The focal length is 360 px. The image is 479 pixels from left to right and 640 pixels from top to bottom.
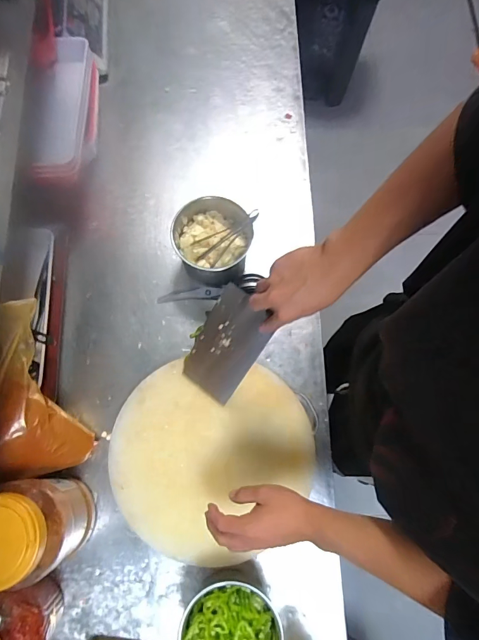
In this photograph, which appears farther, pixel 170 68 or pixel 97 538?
pixel 170 68

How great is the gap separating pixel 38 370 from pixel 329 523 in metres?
0.58

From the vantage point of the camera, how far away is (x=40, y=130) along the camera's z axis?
76.8cm

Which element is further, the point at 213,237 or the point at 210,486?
the point at 213,237

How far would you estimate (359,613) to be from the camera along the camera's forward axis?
1.26m

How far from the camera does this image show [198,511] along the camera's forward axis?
592 mm

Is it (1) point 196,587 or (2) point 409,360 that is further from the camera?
(1) point 196,587

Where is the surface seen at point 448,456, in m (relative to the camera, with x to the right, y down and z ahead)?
(0.194, 0.128, 0.328)

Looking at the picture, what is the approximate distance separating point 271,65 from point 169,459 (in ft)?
2.96

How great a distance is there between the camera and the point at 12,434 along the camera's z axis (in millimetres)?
526

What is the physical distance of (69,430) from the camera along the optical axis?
0.60 metres

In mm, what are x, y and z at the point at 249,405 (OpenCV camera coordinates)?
(18, 161, 655)

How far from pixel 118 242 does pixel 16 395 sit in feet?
1.25

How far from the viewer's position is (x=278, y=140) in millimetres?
874

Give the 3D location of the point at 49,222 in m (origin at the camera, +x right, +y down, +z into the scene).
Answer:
(-0.385, -0.191, 0.753)

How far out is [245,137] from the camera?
87.0 cm

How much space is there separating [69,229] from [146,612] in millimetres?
748

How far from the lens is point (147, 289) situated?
0.77 metres

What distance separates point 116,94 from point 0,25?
288 mm

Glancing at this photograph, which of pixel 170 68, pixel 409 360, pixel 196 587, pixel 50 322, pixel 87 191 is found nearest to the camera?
pixel 409 360

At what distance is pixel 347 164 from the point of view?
1848mm

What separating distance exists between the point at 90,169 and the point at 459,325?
0.77m

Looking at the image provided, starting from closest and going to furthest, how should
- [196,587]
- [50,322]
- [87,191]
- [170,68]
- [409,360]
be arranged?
[409,360], [196,587], [50,322], [87,191], [170,68]
